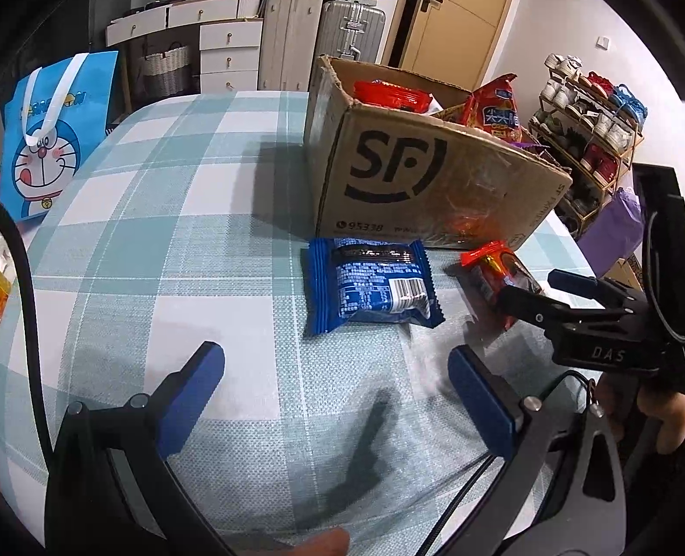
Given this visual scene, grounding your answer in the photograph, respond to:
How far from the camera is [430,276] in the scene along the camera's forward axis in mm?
203

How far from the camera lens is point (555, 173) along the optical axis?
17.7cm

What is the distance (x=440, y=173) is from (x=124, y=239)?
0.935ft

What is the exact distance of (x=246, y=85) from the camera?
1455mm

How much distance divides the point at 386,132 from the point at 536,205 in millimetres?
183

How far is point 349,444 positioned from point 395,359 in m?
0.070

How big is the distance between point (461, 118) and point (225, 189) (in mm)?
238

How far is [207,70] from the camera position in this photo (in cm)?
127.8

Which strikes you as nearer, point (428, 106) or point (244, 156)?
point (428, 106)

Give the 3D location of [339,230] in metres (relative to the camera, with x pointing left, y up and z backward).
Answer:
(0.003, 0.039, -0.222)

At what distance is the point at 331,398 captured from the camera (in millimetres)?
163

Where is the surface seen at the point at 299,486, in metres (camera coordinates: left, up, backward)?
(0.025, -0.127, -0.125)

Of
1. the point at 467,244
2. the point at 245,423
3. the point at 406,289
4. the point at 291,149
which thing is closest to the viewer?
the point at 245,423

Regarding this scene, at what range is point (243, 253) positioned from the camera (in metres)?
0.214

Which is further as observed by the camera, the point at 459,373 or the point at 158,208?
the point at 158,208

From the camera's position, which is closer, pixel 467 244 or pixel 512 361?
pixel 512 361

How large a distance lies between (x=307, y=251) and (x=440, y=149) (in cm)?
13.5

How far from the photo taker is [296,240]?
0.766 ft

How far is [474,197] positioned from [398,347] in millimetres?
138

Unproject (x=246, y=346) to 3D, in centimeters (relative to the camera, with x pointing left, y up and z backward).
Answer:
(6.5, -4.7, -17.1)

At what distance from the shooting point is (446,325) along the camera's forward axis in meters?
0.211

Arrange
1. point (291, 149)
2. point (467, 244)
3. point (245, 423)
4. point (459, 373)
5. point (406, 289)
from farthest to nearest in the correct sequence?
point (291, 149) → point (467, 244) → point (406, 289) → point (245, 423) → point (459, 373)

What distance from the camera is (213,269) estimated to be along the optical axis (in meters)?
0.199
